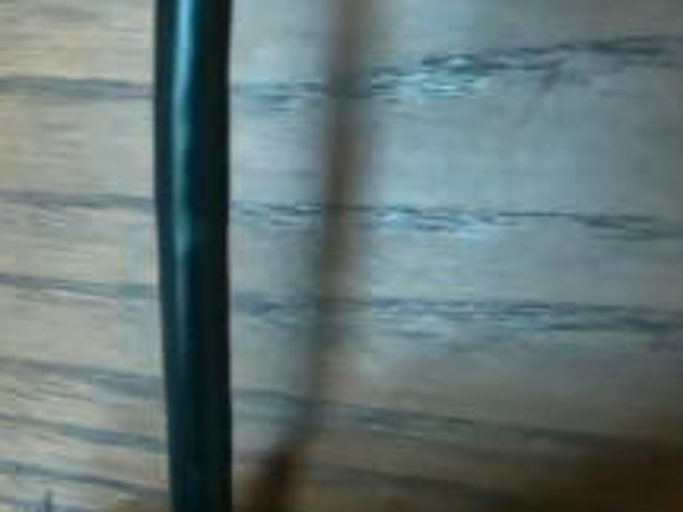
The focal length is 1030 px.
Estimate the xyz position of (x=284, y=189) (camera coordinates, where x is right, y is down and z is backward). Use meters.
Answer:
(-0.005, -0.006, -0.087)

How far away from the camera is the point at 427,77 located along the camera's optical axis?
0.268ft

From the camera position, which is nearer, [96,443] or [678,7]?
[678,7]

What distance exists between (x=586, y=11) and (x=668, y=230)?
1.7 cm

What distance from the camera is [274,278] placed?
0.089m

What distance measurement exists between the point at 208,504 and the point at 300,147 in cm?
3.0

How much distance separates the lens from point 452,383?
8.7 centimetres

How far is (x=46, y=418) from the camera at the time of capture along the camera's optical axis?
98mm

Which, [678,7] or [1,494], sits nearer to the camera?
[678,7]

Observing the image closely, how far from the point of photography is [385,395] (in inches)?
3.48

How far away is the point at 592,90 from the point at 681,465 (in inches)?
1.15

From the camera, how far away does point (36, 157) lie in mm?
92

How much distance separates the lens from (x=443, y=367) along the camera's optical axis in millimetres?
87

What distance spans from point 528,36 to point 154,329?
4.0cm

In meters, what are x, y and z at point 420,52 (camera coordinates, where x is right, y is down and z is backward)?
(0.006, -0.016, -0.081)

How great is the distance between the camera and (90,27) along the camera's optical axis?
0.088 metres

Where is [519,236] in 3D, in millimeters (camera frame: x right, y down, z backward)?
(13, -1, -83)

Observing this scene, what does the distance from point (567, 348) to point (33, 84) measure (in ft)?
0.166

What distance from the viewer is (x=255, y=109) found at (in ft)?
0.281
